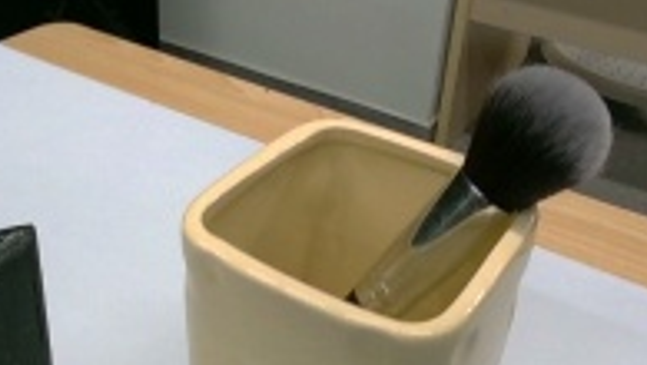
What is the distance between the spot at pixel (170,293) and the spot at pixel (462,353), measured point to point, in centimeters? 18.6
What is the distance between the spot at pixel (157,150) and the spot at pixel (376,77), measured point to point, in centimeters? 122.5
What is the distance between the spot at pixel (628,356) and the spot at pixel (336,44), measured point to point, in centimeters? 138.0
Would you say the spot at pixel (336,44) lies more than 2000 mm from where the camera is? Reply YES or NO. NO
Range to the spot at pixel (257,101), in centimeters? 53.3
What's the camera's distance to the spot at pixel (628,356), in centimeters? 31.2
